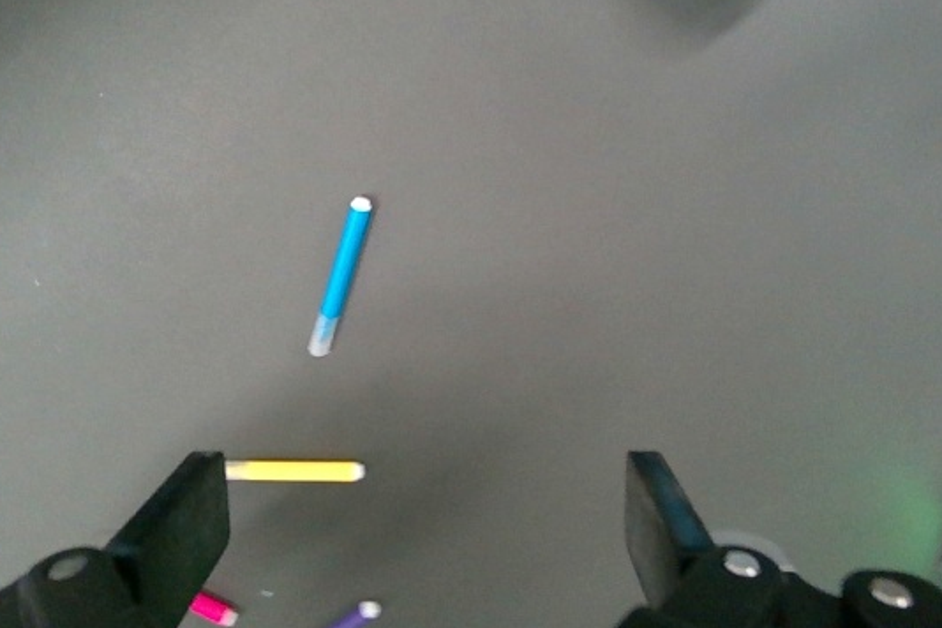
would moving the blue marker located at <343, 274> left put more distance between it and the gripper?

yes

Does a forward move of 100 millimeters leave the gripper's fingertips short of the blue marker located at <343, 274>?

yes

